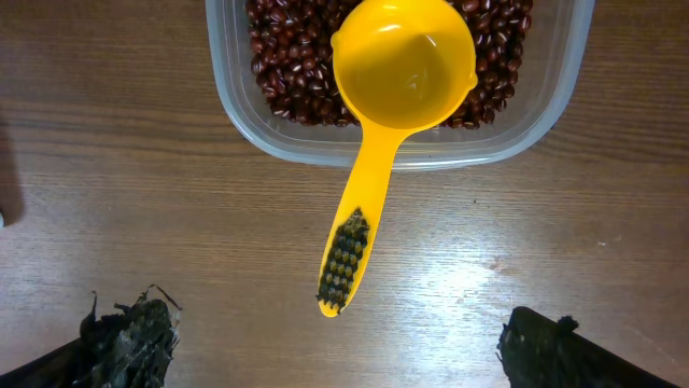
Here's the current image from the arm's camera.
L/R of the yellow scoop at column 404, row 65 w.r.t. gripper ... Right
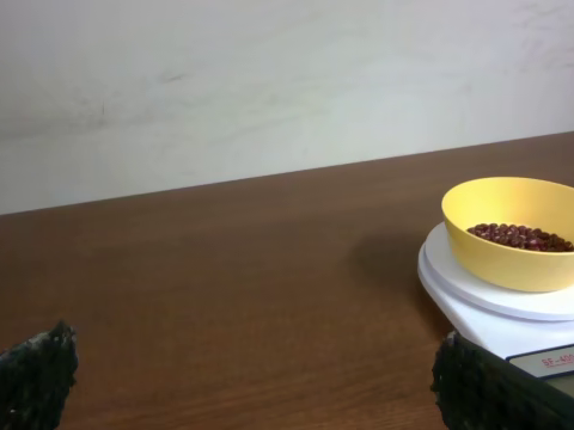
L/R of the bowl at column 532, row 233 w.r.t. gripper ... Right
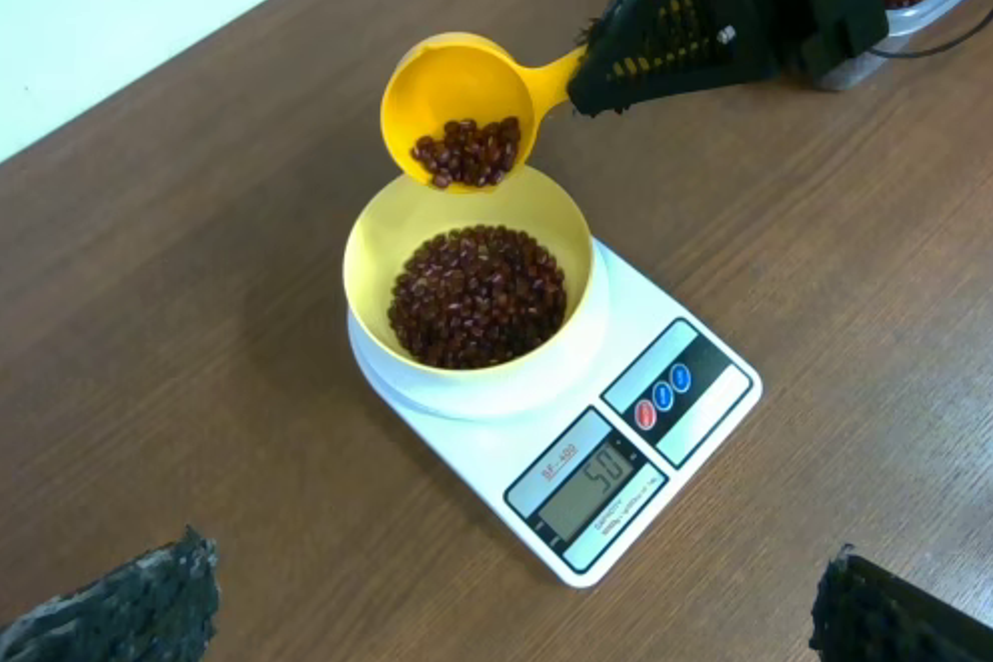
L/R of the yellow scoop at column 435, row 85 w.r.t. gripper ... Left
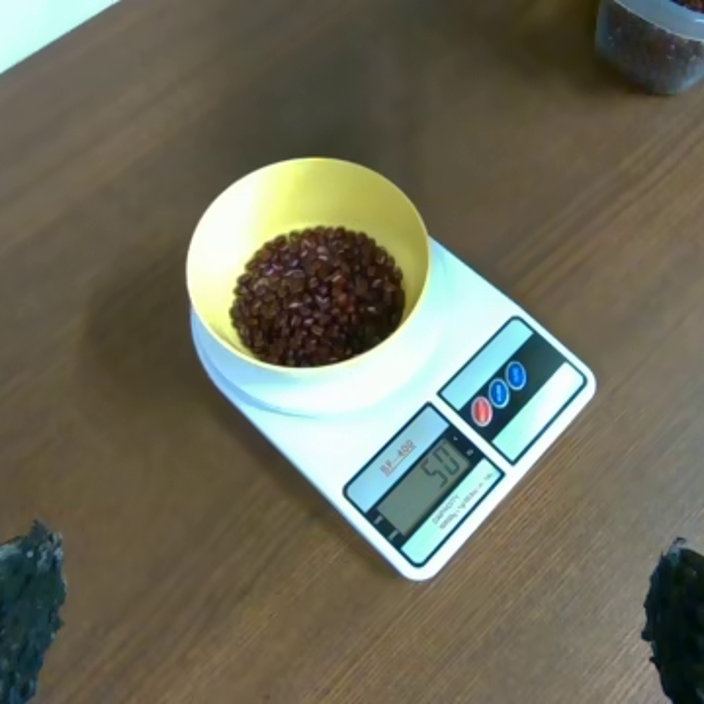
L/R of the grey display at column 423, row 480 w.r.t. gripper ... Right
